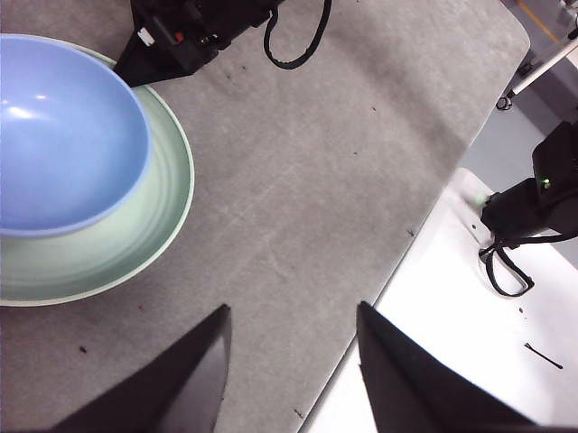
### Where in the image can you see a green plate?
(167, 207)

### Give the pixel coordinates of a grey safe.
I don't see any grey safe in this image.

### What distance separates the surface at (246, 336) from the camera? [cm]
around 31.6 centimeters

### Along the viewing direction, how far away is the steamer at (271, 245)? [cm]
I can't tell, because I don't see any steamer.

